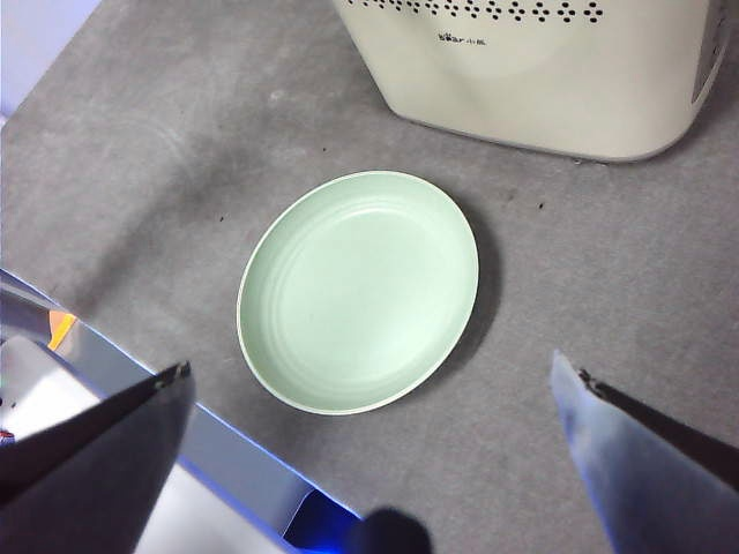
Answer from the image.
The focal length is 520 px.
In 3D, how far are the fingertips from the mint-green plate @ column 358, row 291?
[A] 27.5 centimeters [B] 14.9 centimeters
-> [A] 27.5 centimeters
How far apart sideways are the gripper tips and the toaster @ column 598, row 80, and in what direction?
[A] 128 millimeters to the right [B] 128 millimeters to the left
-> [A] 128 millimeters to the right
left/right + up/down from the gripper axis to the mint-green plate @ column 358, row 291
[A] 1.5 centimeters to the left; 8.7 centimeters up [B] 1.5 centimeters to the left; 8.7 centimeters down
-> [B] 1.5 centimeters to the left; 8.7 centimeters down
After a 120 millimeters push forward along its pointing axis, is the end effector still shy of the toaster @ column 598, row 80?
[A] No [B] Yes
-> [B] Yes
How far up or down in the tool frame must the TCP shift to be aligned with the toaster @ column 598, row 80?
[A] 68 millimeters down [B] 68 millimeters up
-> [B] 68 millimeters up
